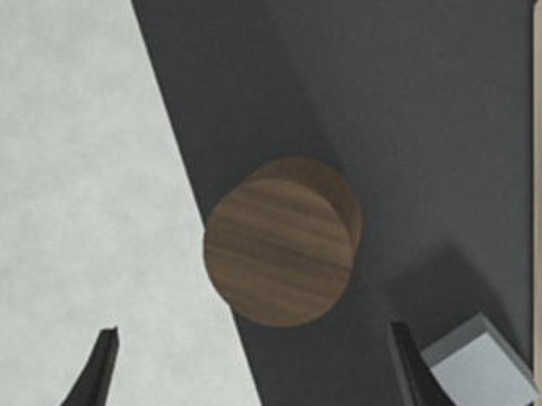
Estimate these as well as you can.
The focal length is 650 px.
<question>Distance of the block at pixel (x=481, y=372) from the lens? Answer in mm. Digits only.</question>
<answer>236</answer>
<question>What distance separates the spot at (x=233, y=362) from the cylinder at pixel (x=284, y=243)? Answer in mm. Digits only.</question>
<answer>925</answer>
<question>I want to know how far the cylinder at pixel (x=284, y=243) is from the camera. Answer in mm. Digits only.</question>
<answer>212</answer>
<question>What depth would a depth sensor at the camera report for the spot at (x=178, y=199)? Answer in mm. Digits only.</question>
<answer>1052</answer>
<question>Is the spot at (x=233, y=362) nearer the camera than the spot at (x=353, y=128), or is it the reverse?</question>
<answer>spot at (x=353, y=128)</answer>
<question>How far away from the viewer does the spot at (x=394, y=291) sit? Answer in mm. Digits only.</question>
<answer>254</answer>
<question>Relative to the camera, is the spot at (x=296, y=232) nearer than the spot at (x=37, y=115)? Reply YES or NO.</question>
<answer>YES</answer>
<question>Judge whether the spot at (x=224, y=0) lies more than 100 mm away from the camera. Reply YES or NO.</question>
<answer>YES</answer>
